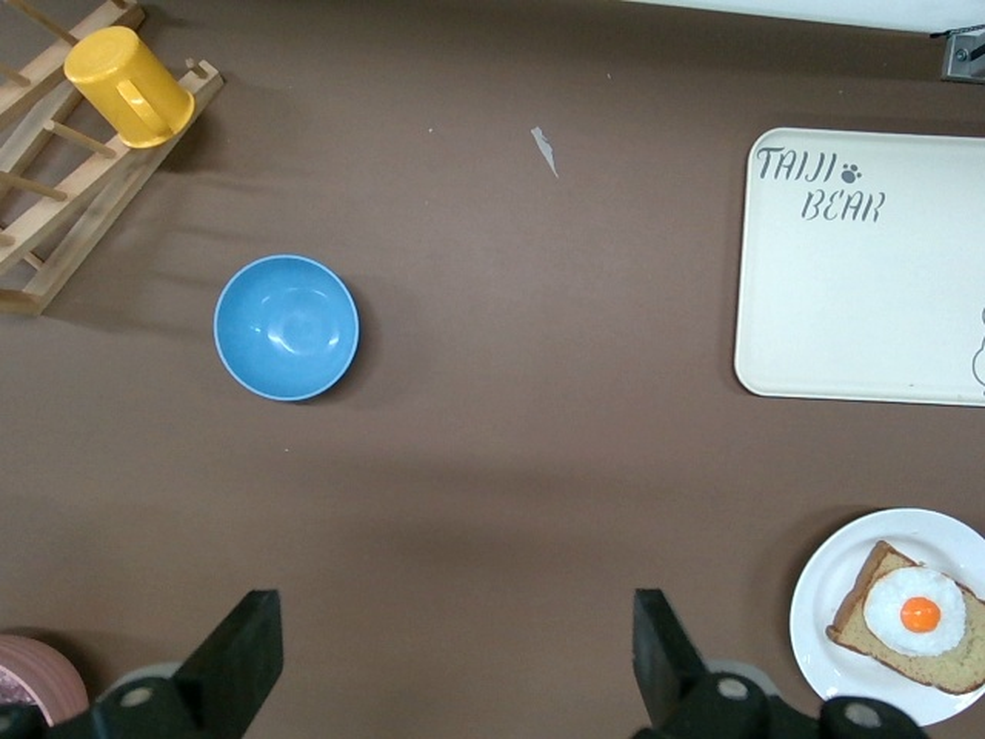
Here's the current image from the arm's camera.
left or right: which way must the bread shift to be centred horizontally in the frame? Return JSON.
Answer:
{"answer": "left"}
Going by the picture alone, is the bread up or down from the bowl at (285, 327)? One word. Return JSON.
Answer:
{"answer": "down"}
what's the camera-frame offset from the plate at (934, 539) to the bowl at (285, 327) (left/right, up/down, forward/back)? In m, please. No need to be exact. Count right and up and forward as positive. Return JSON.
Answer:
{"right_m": -0.64, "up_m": 0.21, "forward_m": 0.00}
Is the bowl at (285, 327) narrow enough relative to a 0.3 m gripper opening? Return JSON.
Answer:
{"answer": true}
